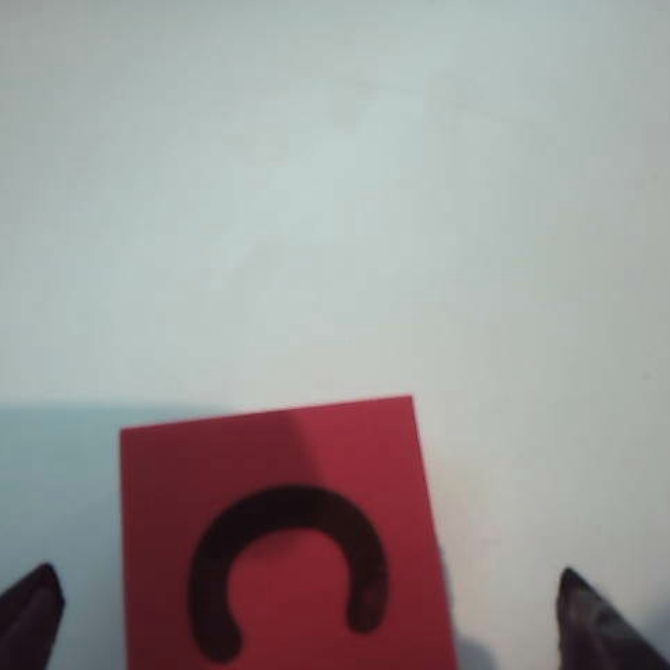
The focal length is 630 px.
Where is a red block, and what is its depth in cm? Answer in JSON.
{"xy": [279, 543], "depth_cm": 10.2}
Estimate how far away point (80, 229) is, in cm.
16.6
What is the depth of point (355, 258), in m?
0.172
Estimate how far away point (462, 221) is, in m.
0.179
